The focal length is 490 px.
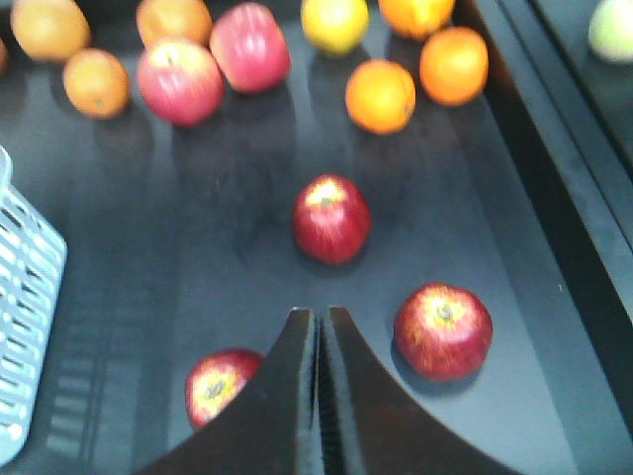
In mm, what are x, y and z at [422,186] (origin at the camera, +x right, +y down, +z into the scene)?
(107, -37, 508)

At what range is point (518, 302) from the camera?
1.420ft

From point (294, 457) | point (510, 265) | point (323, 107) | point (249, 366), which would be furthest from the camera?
point (323, 107)

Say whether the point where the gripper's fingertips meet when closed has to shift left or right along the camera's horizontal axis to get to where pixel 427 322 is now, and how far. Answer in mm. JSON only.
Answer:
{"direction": "right", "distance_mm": 80}

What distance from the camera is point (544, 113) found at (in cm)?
45.7

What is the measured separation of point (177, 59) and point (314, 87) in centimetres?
16.4

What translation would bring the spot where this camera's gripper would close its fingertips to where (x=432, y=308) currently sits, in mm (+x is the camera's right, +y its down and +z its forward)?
(84, 34, 247)

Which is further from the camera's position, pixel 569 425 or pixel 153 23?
pixel 153 23

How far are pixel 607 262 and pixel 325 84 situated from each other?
1.214ft

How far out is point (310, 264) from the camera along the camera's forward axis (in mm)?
480

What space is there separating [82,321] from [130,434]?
12.4 centimetres

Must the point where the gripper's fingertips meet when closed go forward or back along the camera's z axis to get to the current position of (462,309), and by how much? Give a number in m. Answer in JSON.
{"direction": "forward", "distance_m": 0.245}

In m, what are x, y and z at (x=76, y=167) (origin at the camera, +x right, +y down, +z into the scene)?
(-0.291, -0.065, 0.587)

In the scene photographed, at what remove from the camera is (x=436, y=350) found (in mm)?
365

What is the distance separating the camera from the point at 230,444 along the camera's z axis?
0.211 feet

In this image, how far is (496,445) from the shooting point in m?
0.379

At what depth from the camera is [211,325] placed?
458 millimetres

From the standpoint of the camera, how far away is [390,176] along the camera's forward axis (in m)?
0.521

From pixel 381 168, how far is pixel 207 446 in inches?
18.84

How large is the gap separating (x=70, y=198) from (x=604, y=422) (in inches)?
22.20

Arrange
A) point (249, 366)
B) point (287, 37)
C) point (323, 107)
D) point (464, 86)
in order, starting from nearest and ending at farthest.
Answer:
1. point (249, 366)
2. point (464, 86)
3. point (323, 107)
4. point (287, 37)

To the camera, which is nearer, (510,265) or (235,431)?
(235,431)

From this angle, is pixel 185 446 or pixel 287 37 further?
pixel 287 37

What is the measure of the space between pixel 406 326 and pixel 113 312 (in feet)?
0.934

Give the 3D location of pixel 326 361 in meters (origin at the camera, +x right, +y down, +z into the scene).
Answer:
(0.001, 0.027, 0.094)

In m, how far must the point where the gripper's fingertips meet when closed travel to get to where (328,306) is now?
0.339

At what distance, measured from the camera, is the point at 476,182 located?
502 millimetres
